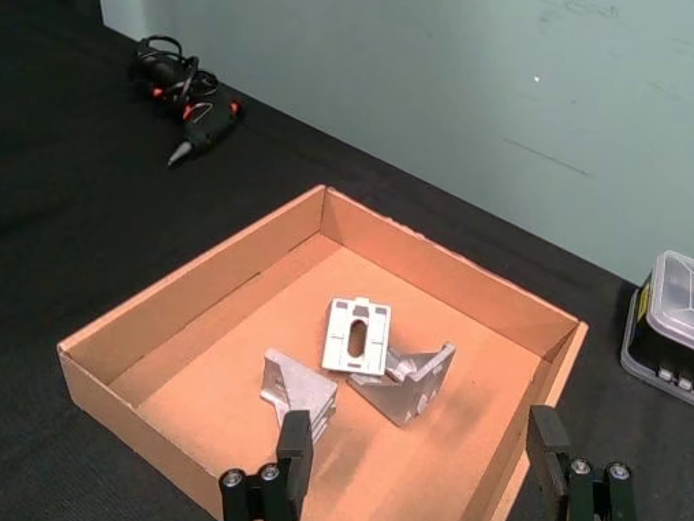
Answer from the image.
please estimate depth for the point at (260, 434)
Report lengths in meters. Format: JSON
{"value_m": 0.272}
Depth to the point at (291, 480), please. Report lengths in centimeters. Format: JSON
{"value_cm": 13.9}
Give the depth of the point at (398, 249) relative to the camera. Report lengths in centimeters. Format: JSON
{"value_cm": 36.9}
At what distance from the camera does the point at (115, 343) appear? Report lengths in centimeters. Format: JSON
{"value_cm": 27.2}
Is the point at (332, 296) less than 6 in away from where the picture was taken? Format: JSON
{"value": false}
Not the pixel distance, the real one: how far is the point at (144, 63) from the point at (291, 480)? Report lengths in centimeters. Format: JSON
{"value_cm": 44.8}
